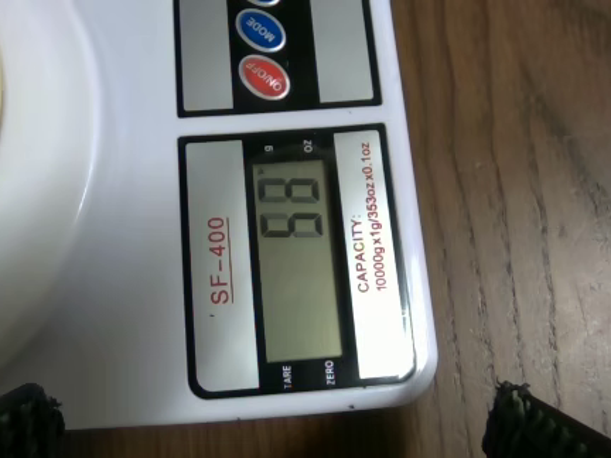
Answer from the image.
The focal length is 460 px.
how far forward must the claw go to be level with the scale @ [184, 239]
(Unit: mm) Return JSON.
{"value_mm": 37}

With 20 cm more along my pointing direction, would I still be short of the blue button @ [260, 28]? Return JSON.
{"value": false}

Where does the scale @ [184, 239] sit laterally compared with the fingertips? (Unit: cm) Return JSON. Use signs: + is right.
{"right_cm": -2.3}

